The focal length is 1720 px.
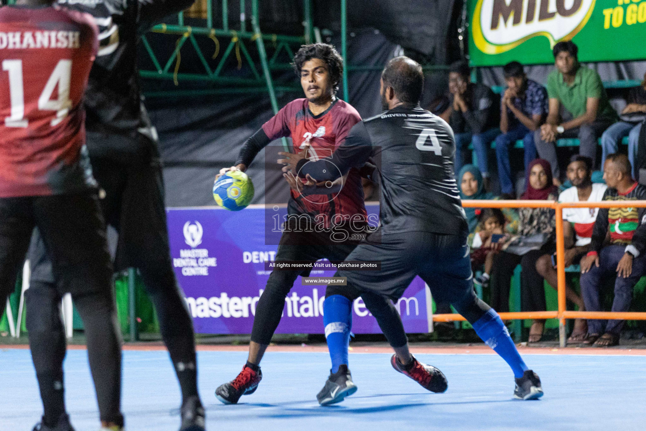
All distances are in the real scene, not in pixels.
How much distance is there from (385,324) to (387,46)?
13.7 meters

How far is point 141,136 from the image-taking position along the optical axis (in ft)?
23.0

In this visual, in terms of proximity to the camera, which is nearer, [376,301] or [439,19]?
[376,301]

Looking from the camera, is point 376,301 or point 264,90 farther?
point 264,90

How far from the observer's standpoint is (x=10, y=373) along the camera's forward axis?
532 inches

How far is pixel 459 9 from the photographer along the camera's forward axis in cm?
2266

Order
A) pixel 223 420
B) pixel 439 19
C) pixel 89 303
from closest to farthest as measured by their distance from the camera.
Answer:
pixel 89 303 < pixel 223 420 < pixel 439 19

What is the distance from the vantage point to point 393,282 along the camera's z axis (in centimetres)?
917

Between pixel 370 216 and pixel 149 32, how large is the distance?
25.3ft

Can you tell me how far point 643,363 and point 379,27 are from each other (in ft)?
36.9

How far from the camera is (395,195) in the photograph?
9.28 metres

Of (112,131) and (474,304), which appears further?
(474,304)

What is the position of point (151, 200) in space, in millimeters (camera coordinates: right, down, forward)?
(-696, -59, 6948)

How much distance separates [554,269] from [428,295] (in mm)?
1419

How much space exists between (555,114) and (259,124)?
18.1ft

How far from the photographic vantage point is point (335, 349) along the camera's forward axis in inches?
378

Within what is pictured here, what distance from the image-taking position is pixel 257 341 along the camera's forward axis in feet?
32.8

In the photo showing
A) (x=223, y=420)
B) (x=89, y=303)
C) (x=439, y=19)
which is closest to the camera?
(x=89, y=303)

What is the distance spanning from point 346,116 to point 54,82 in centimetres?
439

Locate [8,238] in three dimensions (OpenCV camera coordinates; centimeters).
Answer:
(-115, 8, 628)

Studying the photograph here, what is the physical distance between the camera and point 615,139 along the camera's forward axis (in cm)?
1915

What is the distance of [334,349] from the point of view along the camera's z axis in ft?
31.5

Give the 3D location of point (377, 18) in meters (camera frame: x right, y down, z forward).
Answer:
(0.75, -2.70, 23.51)
